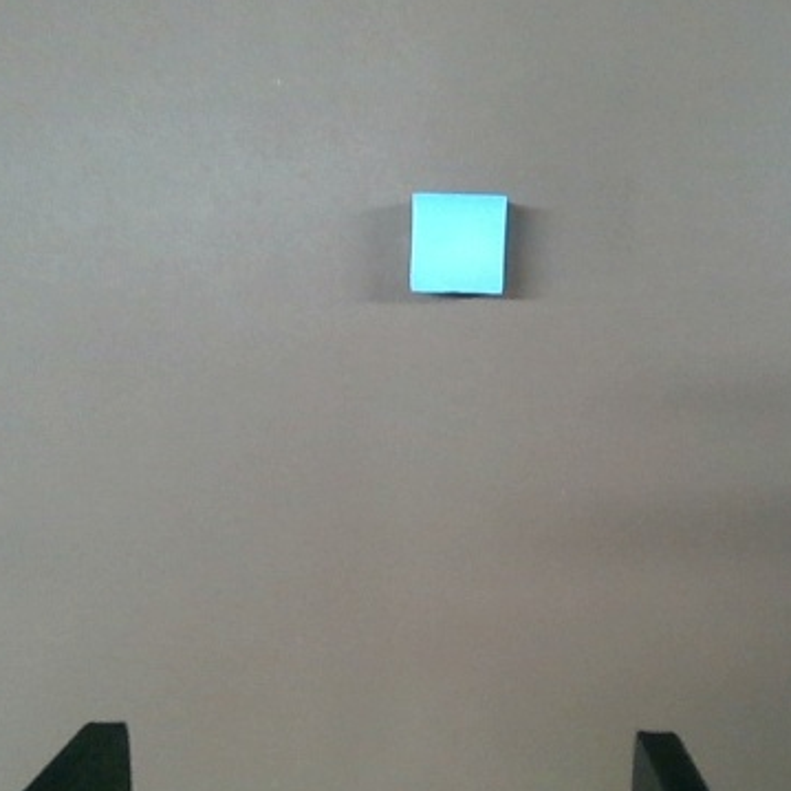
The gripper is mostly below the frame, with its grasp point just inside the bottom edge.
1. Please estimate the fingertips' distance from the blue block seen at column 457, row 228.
425 millimeters in a straight line.
